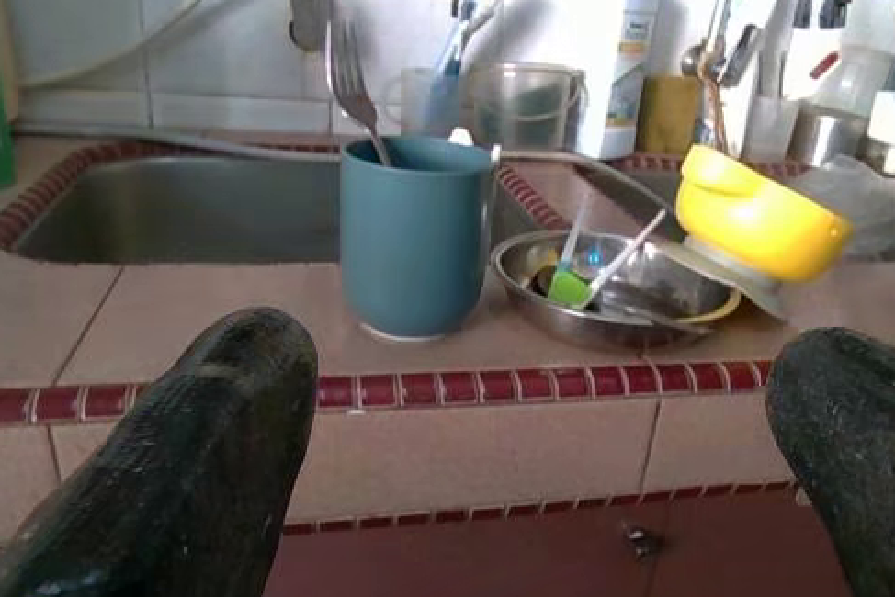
Does the width of the cup exceed 5 inches?
(A) Yes
(B) No
Answer: B
